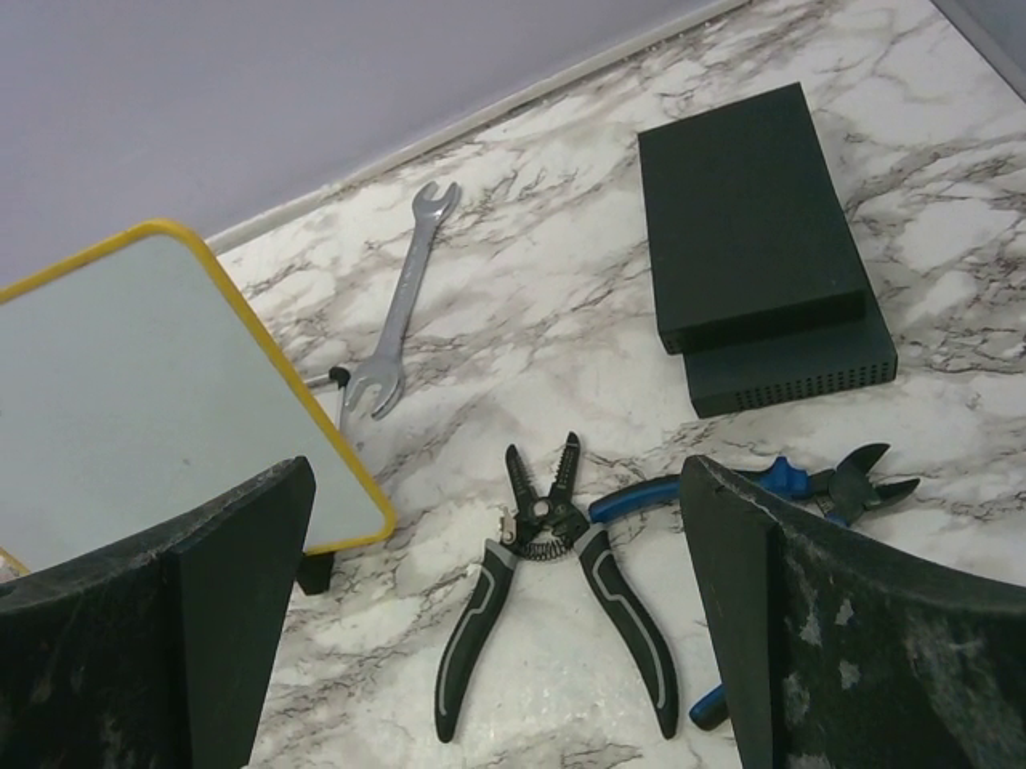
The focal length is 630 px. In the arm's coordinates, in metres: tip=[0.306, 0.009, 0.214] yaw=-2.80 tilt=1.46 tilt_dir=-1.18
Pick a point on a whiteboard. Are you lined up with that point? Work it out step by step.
Whiteboard: pixel (151, 393)
Spot straight below the gripper: (676, 635)
Gap right in the image ≈ -0.228 m
Gap up in the image ≈ 0.115 m
Image right, in the arm's axes = (cos(yaw), sin(yaw)) = (cos(-2.80), sin(-2.80)) = (-0.942, -0.335)
Image up, in the arm's axes = (-sin(yaw), cos(yaw)) = (0.335, -0.942)
Move = gap right × image right + gap up × image up = -0.228 × (-0.942, -0.335) + 0.115 × (0.335, -0.942) = (0.253, -0.032) m
New position = tip + move = (0.306, 0.009) + (0.253, -0.032) = (0.559, -0.023) m
Distance to move = √(0.253² + (-0.032)²) = 0.255 m
Lined up (within 0.02 m)? 0.255 ≥ 0.02, so no
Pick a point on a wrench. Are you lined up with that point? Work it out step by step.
Wrench: pixel (382, 369)
Spot straight below the gripper: (676, 635)
Gap right in the image ≈ -0.185 m
Gap up in the image ≈ 0.204 m
Image right, in the arm's axes = (cos(yaw), sin(yaw)) = (cos(-2.80), sin(-2.80)) = (-0.942, -0.335)
Image up, in the arm's axes = (-sin(yaw), cos(yaw)) = (0.335, -0.942)
Move = gap right × image right + gap up × image up = -0.185 × (-0.942, -0.335) + 0.204 × (0.335, -0.942) = (0.243, -0.130) m
New position = tip + move = (0.306, 0.009) + (0.243, -0.130) = (0.549, -0.121) m
Distance to move = √(0.243² + (-0.130)²) = 0.276 m
Lined up (within 0.02 m)? 0.276 ≥ 0.02, so no
